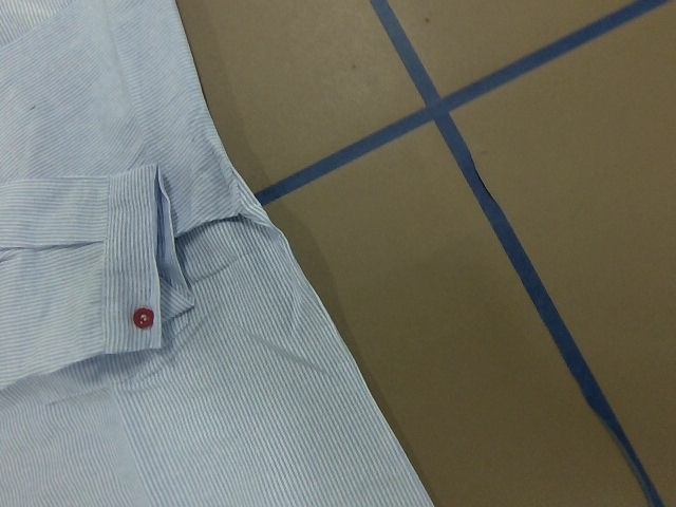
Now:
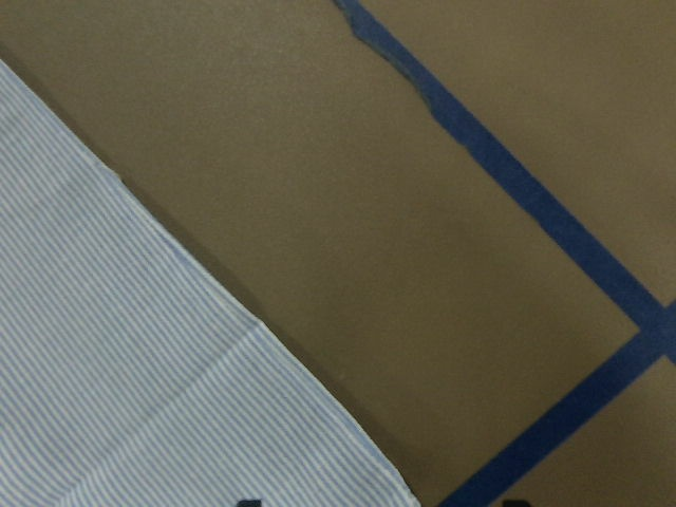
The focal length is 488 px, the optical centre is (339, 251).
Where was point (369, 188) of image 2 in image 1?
out of view
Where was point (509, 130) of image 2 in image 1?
out of view
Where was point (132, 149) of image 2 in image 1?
out of view
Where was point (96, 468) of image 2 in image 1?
out of view
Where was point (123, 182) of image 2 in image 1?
out of view
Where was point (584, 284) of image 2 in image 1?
out of view
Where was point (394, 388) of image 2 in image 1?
out of view
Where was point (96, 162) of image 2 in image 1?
out of view
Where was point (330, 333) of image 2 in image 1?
out of view
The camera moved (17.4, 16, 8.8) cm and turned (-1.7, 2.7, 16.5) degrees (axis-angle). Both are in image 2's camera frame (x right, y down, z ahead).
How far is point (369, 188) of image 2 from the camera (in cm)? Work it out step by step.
Same point in image 1: out of view, so can't triangulate
Depth ~ 16.9 cm
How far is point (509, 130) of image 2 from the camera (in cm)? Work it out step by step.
Same point in image 1: out of view, so can't triangulate
Depth ~ 16.4 cm
